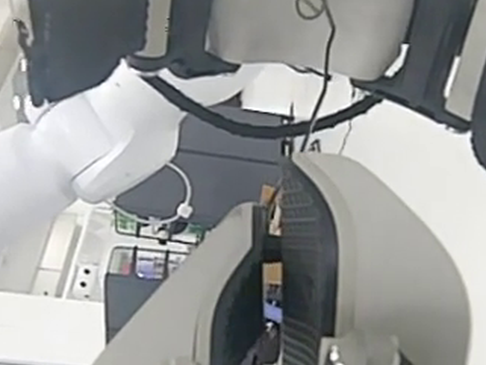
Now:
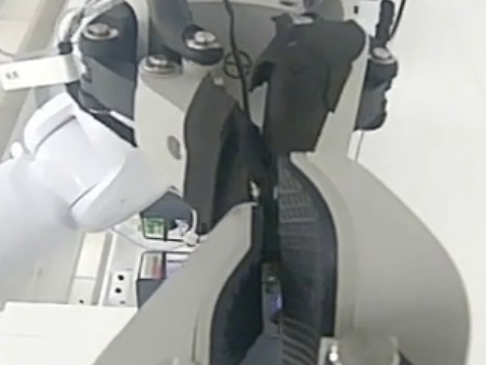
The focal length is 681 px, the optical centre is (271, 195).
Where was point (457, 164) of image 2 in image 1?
[438, 180]
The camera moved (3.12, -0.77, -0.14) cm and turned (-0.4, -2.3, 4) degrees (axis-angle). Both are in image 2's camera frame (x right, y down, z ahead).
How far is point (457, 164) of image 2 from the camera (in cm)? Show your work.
Same point in image 1: (438, 180)
Lens distortion: small
Without the rotation = (438, 180) rotated by (0.4, 2.3, -4) degrees = (466, 162)
Shift in x = 466 - 457 = 9 px, too small to triangulate
Estimated depth: about 257.5 cm
